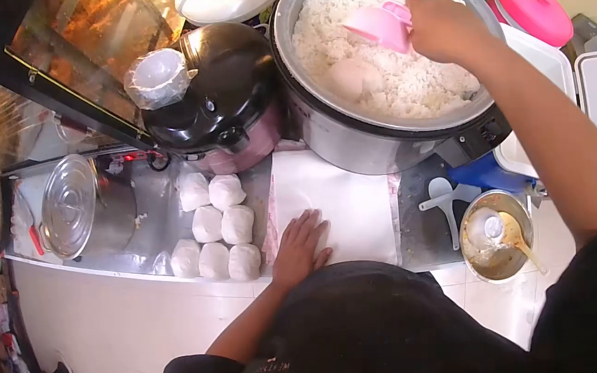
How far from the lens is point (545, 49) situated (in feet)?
1.283

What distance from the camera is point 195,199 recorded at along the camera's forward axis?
59.5 cm

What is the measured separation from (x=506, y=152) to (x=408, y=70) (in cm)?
20.8

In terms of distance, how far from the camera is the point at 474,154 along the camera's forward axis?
0.319m

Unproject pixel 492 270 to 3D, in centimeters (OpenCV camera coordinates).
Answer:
(44.6, 19.8, 53.1)

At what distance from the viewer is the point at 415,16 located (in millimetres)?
259

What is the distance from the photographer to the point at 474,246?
0.572m

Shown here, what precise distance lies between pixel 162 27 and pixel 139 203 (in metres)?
0.418

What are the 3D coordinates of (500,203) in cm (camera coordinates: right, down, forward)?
(48.2, 3.6, 56.1)

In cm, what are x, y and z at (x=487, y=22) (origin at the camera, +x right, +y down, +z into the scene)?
(29.3, -29.0, 34.2)

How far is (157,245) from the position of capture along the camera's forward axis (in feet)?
2.032

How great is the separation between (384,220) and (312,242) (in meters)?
0.165

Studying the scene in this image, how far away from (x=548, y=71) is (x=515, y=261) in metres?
0.463

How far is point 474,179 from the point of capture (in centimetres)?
56.5

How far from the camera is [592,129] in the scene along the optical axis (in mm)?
144

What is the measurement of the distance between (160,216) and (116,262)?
0.197 meters

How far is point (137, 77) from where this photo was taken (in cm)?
40.4

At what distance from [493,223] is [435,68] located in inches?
15.10
